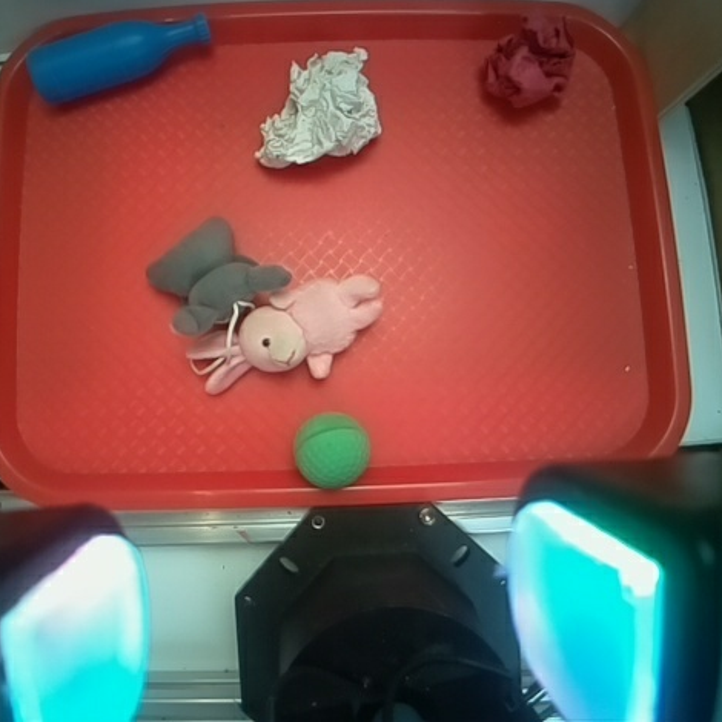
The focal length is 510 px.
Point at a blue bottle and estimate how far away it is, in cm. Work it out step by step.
Position in the image: (115, 56)
Endpoints: (33, 81), (210, 25)
Size in pixels = sqrt((210 - 33)**2 + (81 - 25)**2) = 186 px
Actual size ~ 11.4 cm
Distance from the camera = focal length * actual size / size in pixels = 510 * 11.4 / 186 = 31.3 cm
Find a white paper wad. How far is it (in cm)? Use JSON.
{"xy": [317, 109], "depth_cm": 30.0}
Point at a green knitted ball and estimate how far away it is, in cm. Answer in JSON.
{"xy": [332, 450], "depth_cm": 27.0}
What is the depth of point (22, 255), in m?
0.305
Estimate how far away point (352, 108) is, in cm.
30.1
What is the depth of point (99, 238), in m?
0.306
